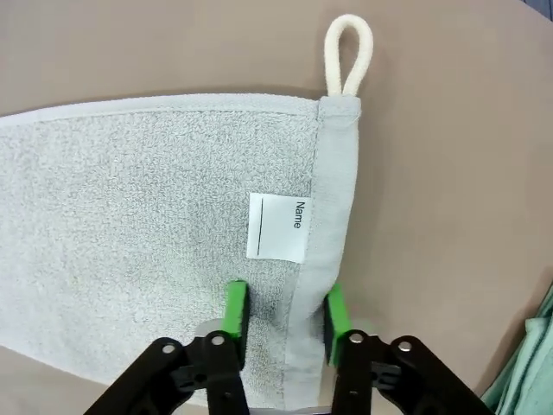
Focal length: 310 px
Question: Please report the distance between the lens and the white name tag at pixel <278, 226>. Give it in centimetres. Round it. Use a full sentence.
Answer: The depth of the white name tag at pixel <278, 226> is 14 cm.

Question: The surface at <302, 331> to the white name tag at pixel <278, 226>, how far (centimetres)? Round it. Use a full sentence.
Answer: The distance of the surface at <302, 331> from the white name tag at pixel <278, 226> is about 6 cm.

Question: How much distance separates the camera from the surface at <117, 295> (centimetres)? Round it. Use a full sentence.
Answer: The z-distance from the camera to the surface at <117, 295> is 16 cm.

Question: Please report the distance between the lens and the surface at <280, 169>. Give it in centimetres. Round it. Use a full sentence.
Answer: In camera coordinates, the surface at <280, 169> has a depth of 14 cm.

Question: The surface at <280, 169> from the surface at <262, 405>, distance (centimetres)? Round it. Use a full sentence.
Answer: The actual distance between the surface at <280, 169> and the surface at <262, 405> is close to 14 cm.

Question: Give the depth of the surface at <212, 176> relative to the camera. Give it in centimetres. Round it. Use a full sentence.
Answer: Seen from the camera, the surface at <212, 176> lies at a depth of 14 cm.

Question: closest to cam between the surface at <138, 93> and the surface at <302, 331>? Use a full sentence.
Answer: Between the surface at <138, 93> and the surface at <302, 331>, the one closer to the camera is the surface at <138, 93>.

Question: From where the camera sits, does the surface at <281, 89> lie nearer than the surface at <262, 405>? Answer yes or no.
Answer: Yes

